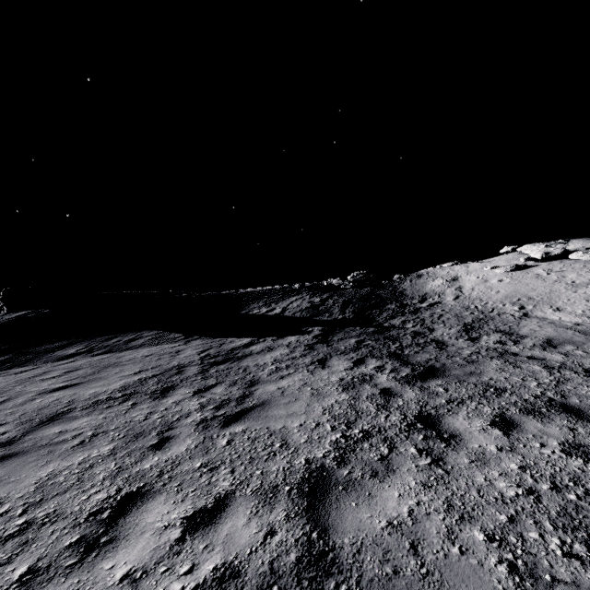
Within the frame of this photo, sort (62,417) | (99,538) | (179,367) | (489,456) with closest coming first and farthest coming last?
1. (99,538)
2. (489,456)
3. (62,417)
4. (179,367)

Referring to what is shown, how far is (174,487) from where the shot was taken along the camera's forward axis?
3537 mm

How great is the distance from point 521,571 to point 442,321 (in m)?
10.6

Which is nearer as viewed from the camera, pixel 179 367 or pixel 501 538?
pixel 501 538

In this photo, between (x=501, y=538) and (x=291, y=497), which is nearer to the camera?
(x=501, y=538)

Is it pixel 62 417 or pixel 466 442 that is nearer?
pixel 466 442

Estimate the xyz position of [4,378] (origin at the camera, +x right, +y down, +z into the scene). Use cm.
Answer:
(-955, 274, 969)

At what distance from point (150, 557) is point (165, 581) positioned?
1.10 ft

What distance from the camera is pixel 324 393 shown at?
6082 mm

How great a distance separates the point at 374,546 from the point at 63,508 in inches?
135

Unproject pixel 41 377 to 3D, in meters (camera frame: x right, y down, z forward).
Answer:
(-7.96, 2.59, 9.25)

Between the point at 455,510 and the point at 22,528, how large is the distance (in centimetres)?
440

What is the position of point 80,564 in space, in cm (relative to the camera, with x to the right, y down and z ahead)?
(-187, 235, 257)

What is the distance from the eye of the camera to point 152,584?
7.62ft

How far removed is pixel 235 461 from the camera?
3.95 metres

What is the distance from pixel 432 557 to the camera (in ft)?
7.64

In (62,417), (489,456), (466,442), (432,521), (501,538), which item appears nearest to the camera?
(501,538)

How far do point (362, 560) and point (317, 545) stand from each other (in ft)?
1.27

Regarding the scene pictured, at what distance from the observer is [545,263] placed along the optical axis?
15.7m

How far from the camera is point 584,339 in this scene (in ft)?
25.5

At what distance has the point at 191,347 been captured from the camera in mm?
11797

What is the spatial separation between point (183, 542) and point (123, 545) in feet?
1.89

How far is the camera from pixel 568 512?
263 cm
